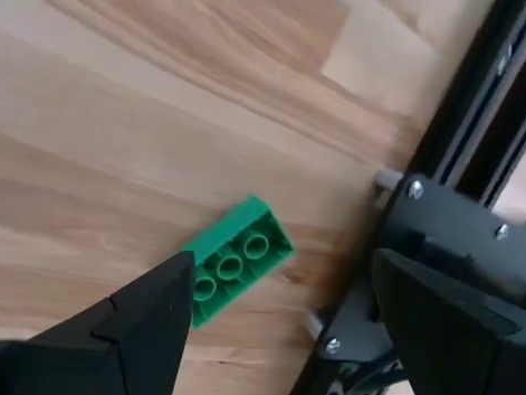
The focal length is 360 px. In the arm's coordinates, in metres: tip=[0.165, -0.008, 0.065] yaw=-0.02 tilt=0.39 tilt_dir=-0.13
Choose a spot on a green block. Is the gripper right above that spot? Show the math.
Green block: at (237, 274)
Going straight down, the gripper lands at: (209, 176)
Offset right in the picture: about 0.007 m
Offset up in the picture: about -0.048 m
Picture right, in the arm's axes = (cos(yaw), sin(yaw)) = (cos(-0.02), sin(-0.02)) = (1.000, -0.020)
Picture up, in the arm's axes = (-sin(yaw), cos(yaw)) = (0.020, 1.000)
Move = offset right * picture right + offset up * picture up = 0.007 * (1.000, -0.020) + (-0.048) * (0.020, 1.000) = (0.006, -0.048) m
Target = tip + move = (0.165, -0.008) + (0.006, -0.048) = (0.171, -0.056) m
Distance to move = sqrt(0.006^2 + (-0.048)^2) = 0.048 m
Lined up (within 0.02 m)? 0.048 >= 0.02, so no
